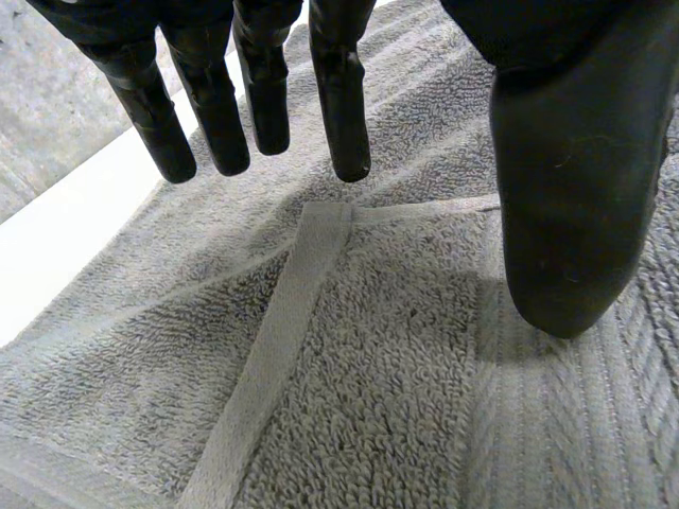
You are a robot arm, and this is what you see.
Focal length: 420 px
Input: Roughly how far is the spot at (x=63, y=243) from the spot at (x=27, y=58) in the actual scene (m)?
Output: 0.307 m.
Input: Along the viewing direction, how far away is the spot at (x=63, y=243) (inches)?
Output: 13.7 in.
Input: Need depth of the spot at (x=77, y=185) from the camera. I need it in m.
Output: 0.475 m.
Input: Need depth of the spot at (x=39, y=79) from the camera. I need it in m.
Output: 0.507 m.
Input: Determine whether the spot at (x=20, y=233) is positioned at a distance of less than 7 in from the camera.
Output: No.
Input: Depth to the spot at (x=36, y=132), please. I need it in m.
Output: 0.508 m.
